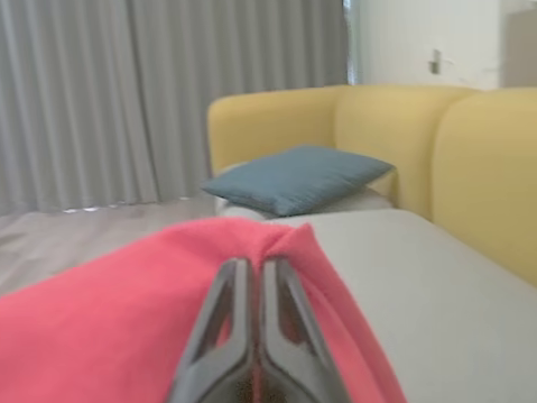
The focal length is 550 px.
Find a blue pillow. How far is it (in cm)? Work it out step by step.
Position in the image: (304, 177)
Edge pixels: (230, 201), (374, 158)
Apparent span = √((374 − 230)² + (201 − 158)²) = 150 px
Physical span ≈ 49.9 cm
Distance = focal length × physical span ÷ apparent span = 550 × 49.9 ÷ 150 = 183.0 cm
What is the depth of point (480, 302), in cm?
93.1
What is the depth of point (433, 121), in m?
1.614
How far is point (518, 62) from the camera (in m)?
1.681
